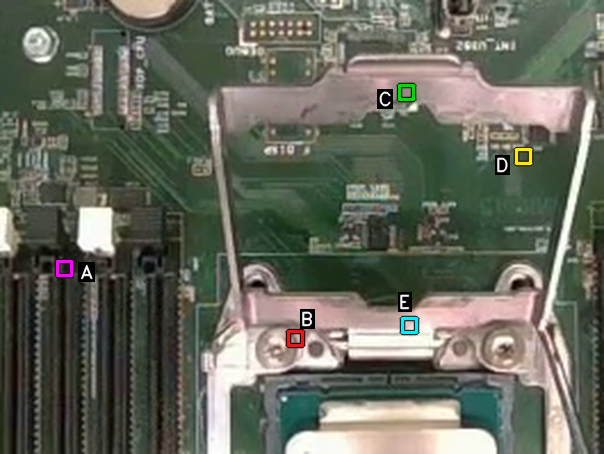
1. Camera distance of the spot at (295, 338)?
18.7 cm
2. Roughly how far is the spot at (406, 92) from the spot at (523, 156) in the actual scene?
2.8 cm
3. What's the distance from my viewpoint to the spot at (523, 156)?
19.0 cm
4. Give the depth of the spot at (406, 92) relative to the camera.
19.0 cm
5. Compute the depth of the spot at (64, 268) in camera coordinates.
18.9 cm
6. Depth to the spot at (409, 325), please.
18.4 cm
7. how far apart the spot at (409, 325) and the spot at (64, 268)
7.2 cm
